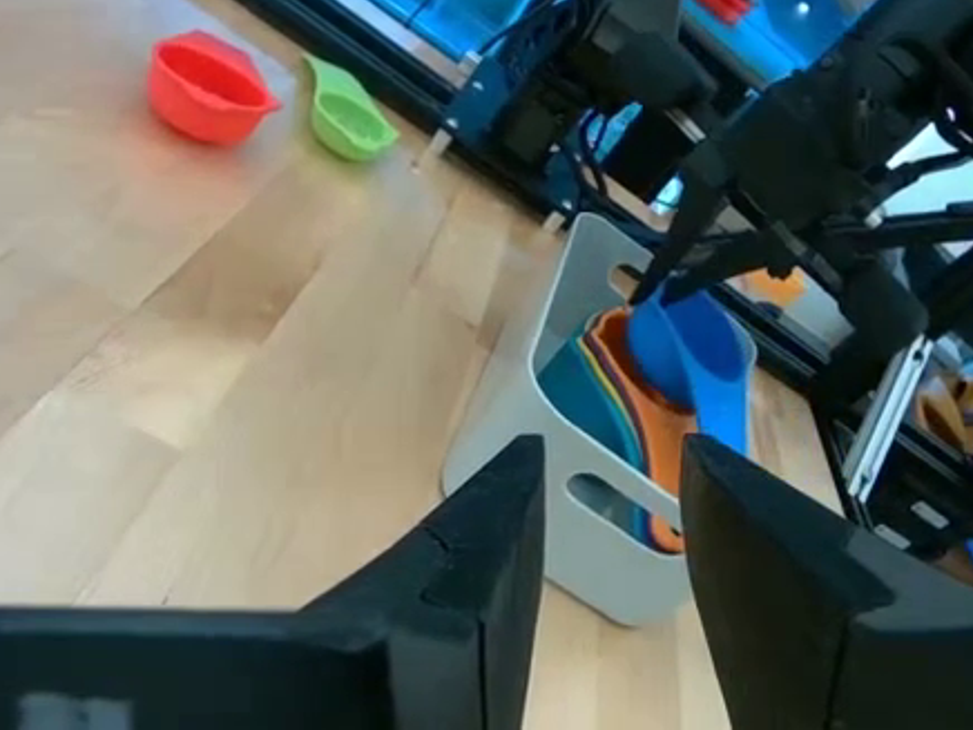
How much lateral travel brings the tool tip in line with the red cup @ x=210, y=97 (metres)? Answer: 0.178 m left.
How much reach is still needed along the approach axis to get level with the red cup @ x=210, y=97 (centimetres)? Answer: 28.4 cm.
